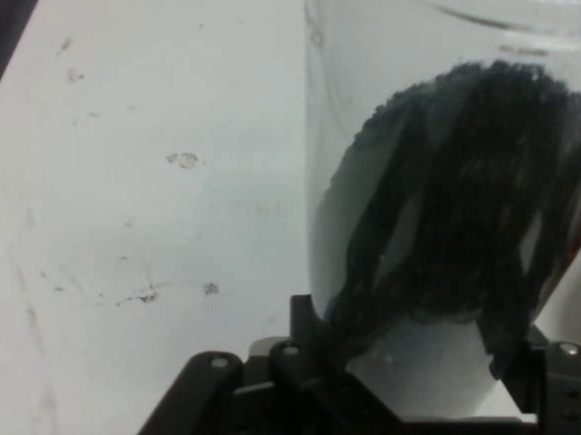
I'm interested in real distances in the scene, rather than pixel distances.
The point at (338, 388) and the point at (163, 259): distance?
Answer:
approximately 24.9cm
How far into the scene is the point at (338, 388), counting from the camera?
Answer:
approximately 11.3cm
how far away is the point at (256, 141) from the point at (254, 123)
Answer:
approximately 1.6cm
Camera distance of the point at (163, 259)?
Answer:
approximately 34.8cm
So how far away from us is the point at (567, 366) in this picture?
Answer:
approximately 12.8cm
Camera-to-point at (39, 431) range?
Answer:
approximately 30.1cm
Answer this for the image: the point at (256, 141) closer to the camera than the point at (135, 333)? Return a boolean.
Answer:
false
